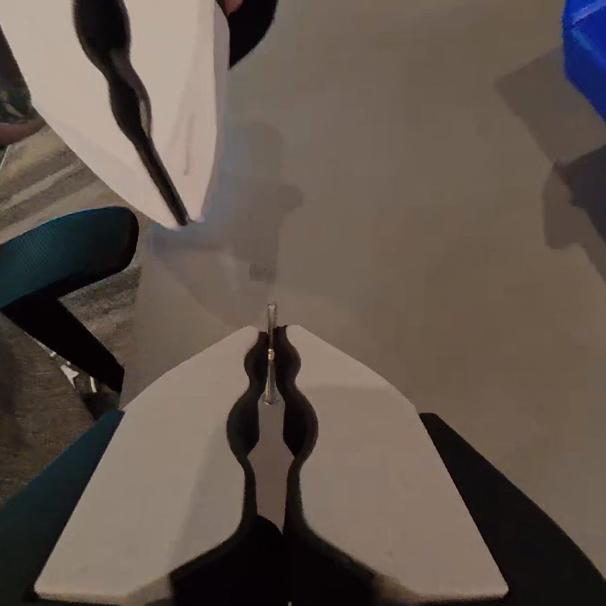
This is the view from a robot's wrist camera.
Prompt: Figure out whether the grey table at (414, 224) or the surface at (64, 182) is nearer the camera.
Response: grey table at (414, 224)

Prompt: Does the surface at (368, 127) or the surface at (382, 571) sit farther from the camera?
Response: surface at (368, 127)

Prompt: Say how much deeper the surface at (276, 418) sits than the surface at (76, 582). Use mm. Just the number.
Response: 171

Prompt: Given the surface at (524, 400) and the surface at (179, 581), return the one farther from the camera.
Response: surface at (524, 400)

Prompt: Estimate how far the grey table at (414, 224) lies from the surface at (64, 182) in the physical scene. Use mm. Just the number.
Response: 2339

